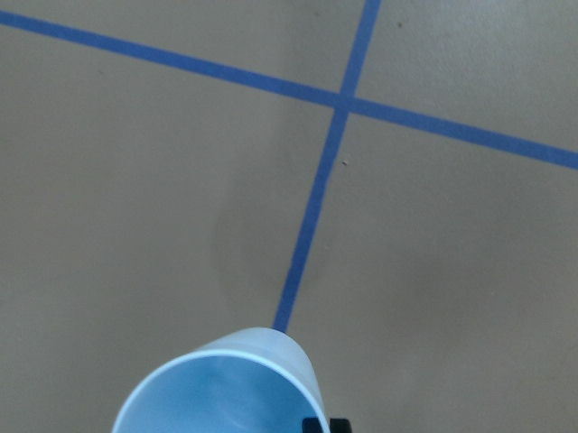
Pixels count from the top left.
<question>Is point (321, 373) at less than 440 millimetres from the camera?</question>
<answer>yep</answer>
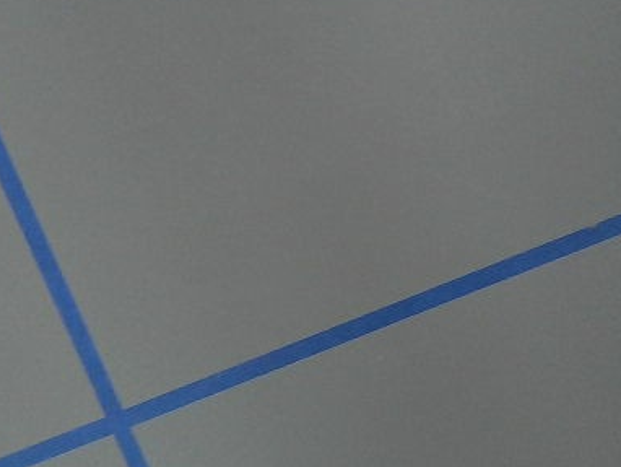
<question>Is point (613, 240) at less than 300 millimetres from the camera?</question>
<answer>nope</answer>
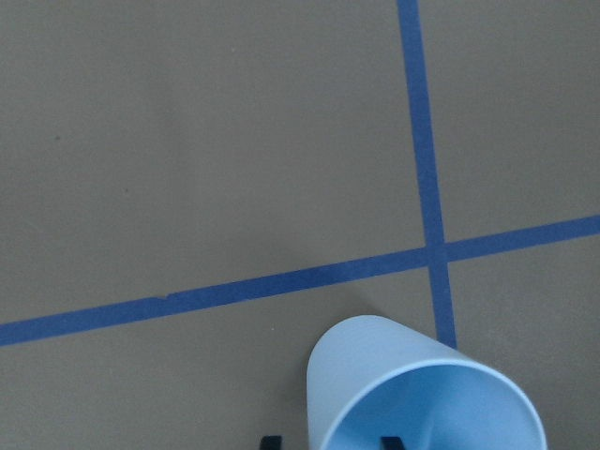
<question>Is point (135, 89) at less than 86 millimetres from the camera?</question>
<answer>nope</answer>
